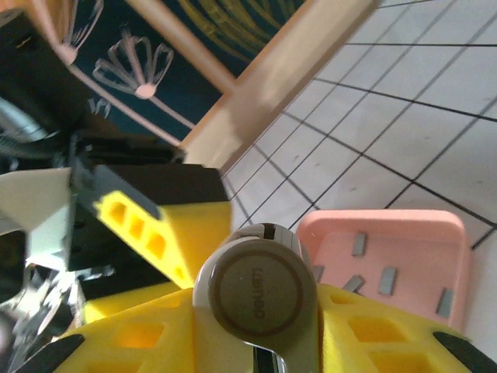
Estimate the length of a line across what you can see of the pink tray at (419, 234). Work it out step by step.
True size ≈ 17.6 cm
Opposite edges: (303, 218), (468, 276)
Size in pixels = sqrt((468 - 303)^2 + (276 - 218)^2) = 175 px
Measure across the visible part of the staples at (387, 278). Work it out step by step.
True size ≈ 2.9 cm
Opposite edges: (384, 295), (390, 266)
Size in pixels = sqrt((390 - 384)^2 + (295 - 266)^2) = 30 px
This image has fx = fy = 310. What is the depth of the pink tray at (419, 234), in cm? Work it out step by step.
Distance from the camera = focal length * true size / size in pixels = 310 * 17.6 / 175 = 31.2 cm
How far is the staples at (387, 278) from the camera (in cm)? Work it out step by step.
Distance from the camera = focal length * true size / size in pixels = 310 * 2.9 / 30 = 30.0 cm
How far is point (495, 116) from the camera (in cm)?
32.6
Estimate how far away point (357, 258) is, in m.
0.35
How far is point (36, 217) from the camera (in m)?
0.15
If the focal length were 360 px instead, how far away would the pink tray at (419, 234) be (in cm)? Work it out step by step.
Distance from the camera = focal length * true size / size in pixels = 360 * 17.6 / 175 = 36.2 cm
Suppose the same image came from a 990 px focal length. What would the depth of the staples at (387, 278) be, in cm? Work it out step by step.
Distance from the camera = focal length * true size / size in pixels = 990 * 2.9 / 30 = 95.7 cm
